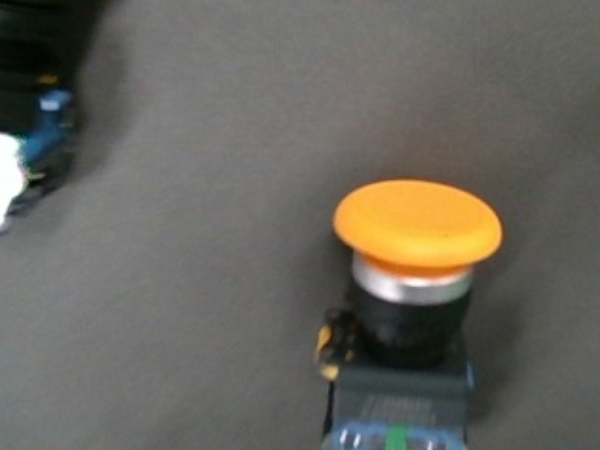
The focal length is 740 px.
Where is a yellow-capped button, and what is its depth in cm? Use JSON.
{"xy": [411, 226], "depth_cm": 16.3}
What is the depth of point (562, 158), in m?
0.19
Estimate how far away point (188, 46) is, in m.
0.18
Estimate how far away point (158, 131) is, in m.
0.19
